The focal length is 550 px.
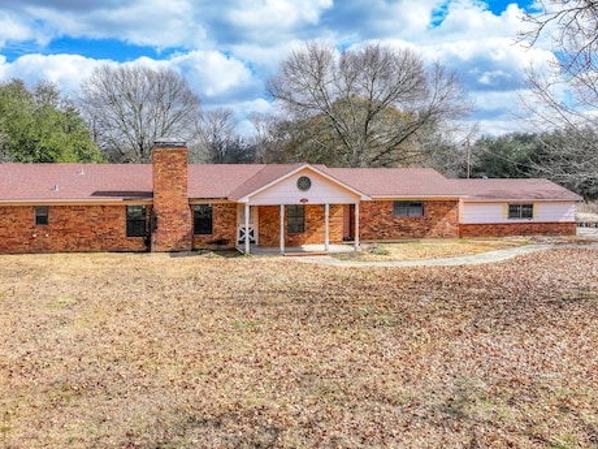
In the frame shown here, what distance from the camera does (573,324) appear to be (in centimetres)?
1081

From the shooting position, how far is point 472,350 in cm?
921

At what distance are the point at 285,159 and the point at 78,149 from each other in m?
13.7

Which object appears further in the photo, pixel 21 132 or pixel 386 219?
pixel 21 132

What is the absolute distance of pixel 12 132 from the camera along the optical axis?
2937 centimetres

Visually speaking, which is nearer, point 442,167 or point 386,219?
point 386,219

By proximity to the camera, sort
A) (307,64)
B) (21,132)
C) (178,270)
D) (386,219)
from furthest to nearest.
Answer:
(307,64) > (21,132) > (386,219) > (178,270)

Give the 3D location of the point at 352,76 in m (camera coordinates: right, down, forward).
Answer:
(3.49, -9.61, 35.07)

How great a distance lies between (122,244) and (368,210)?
10.4 meters

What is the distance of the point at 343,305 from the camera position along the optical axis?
12.2 metres

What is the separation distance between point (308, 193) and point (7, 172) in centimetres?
1224

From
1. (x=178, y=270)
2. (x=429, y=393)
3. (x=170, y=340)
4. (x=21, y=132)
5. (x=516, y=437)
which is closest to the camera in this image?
(x=516, y=437)

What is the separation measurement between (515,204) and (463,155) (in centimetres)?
1642

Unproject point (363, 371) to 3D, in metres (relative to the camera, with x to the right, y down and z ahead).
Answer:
(0.94, 2.14, 8.17)

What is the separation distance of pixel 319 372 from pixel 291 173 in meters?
12.7

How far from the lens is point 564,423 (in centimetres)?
660

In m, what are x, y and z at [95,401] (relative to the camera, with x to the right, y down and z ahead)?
(-2.57, 2.23, 6.94)

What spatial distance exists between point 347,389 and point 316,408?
75 centimetres

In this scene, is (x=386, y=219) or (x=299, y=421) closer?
(x=299, y=421)

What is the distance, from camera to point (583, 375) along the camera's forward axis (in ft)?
26.9

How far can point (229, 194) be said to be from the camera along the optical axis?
21.4m

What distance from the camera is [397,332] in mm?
10150

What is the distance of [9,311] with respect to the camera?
1128 cm
